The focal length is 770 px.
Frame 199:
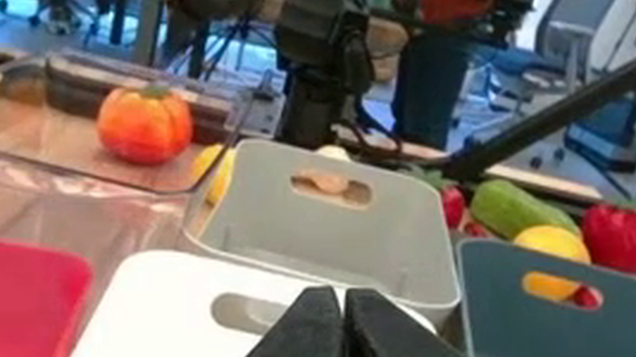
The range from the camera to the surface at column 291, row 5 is 69.4 centimetres.
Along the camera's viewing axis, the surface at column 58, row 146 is 64.4 centimetres out.
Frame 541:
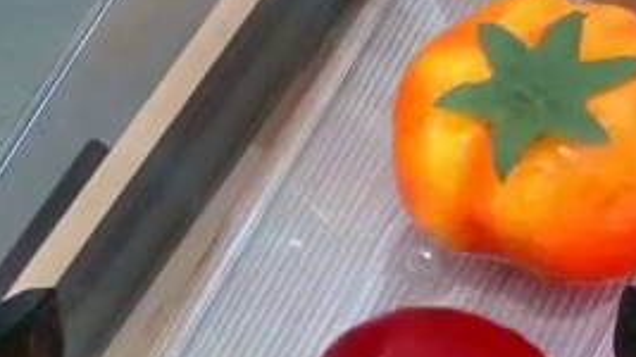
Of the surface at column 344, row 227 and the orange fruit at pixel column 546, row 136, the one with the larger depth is the surface at column 344, row 227.
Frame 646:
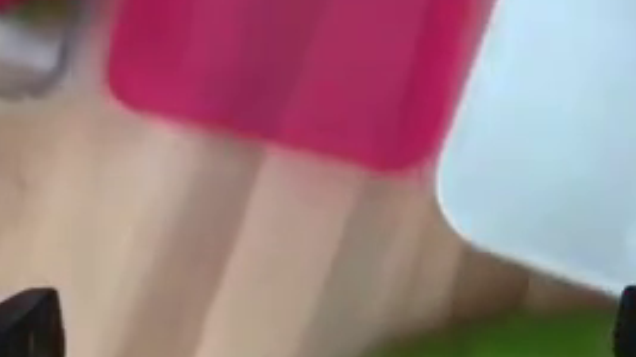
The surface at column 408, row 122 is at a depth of 33.9 centimetres.
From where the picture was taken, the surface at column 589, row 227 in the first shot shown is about 70.4 centimetres away.
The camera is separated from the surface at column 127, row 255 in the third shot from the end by 35.8 centimetres.
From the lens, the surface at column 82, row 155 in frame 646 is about 34.2 centimetres away.
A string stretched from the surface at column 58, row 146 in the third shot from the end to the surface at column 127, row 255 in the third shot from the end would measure 32.2 centimetres.
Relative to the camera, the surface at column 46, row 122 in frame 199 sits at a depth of 68.7 centimetres.
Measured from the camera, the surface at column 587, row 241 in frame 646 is 34.7 centimetres away.
